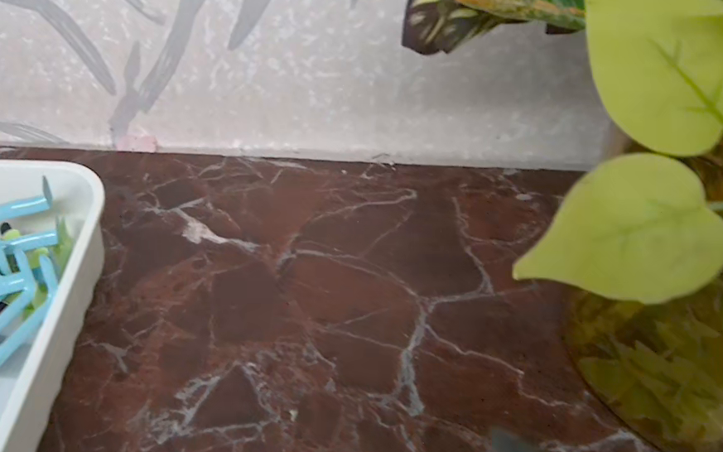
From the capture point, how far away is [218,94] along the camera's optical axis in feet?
1.737

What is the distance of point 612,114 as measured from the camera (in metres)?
0.220

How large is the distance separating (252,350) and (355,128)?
250 mm

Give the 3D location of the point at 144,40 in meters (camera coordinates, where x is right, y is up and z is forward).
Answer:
(-0.206, 0.166, 0.492)

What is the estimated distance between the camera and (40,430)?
298 millimetres

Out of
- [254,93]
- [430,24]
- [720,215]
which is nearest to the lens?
[720,215]

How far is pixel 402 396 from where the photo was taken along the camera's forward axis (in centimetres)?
36.9

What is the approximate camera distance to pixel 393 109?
0.545m

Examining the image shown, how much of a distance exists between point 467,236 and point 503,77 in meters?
0.146

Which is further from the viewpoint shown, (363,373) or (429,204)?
(429,204)

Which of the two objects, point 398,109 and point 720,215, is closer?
point 720,215

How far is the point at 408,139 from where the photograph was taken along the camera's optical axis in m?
0.563

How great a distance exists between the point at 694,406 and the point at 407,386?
0.137 m

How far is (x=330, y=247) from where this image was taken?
0.451m

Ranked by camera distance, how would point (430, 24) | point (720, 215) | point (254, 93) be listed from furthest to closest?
point (254, 93)
point (430, 24)
point (720, 215)

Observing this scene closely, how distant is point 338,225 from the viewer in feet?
1.542

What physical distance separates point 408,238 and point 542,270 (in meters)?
0.234

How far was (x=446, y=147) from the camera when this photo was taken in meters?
0.568

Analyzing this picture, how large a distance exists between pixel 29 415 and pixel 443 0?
0.301 m

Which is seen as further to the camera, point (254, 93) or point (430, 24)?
point (254, 93)

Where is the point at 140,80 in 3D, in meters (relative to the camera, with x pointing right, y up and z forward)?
(-0.220, 0.135, 0.517)

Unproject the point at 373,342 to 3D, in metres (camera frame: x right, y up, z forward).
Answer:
(0.003, -0.069, 0.395)

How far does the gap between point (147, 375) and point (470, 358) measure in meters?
0.205
